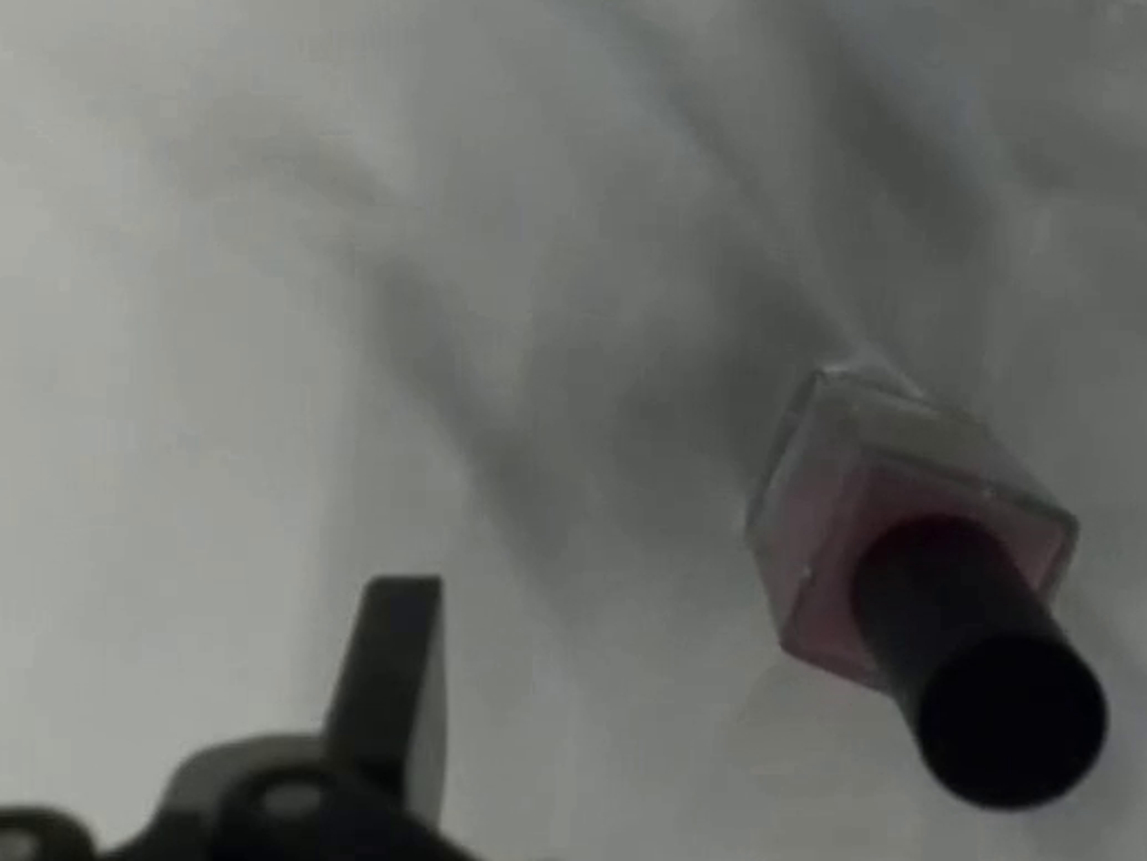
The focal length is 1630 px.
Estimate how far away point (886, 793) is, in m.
0.232
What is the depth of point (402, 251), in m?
0.218
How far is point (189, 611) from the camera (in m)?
0.228
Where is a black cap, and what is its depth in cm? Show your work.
Pixel: (997, 686)
Edges: (900, 700), (1053, 623)
Span in pixels = √((1053 − 900)² + (700 − 623)²) = 171 px
Physical span ≈ 1.5 cm
Distance = focal length × physical span / span in pixels = 1630 × 1.5 / 171 = 14.3 cm
